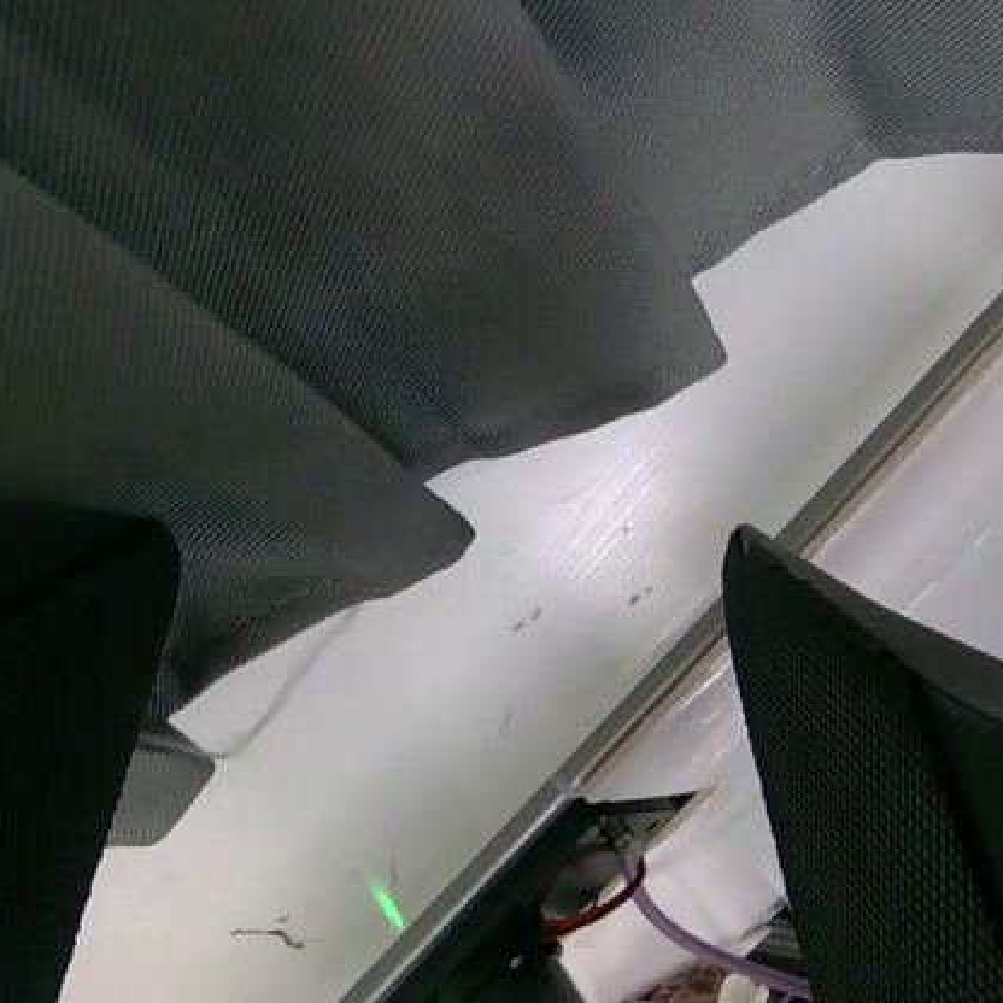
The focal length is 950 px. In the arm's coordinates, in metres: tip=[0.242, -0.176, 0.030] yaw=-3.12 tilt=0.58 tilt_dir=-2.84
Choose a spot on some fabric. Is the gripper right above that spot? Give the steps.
Fabric: at (208, 194)
Going straight down, the gripper lands at: (417, 508)
Offset right in the image ≈ -0.023 m
Offset up in the image ≈ 0.061 m
Image right, in the arm's axes = (cos(yaw), sin(yaw)) = (cos(-3.12), sin(-3.12)) = (-1.000, -0.022)
Image up, in the arm's axes = (-sin(yaw), cos(yaw)) = (0.022, -1.000)
Move = offset right × image right + offset up × image up = -0.023 × (-1.000, -0.022) + 0.061 × (0.022, -1.000) = (0.024, -0.060) m
New position = tip + move = (0.242, -0.176) + (0.024, -0.060) = (0.266, -0.236) m
Length of the move = √(0.024² + (-0.060)²) = 0.065 m
Lined up (within 0.02 m)? 0.065 ≥ 0.02, so no
